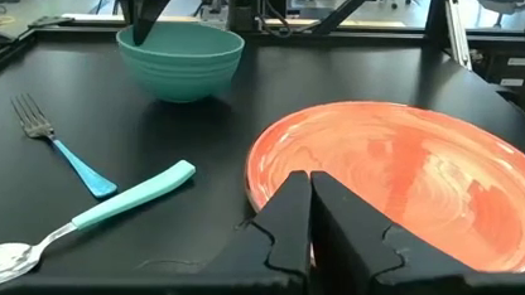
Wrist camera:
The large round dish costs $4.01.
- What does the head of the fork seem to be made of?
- Shiny metal
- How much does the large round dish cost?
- $4.01
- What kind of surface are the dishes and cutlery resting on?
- They are on a flat, black tabletop.
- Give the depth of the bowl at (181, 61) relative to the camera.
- 43.8 cm.
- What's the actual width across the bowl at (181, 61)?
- 12.9 cm.
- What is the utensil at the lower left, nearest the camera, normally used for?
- Scooping and eating food
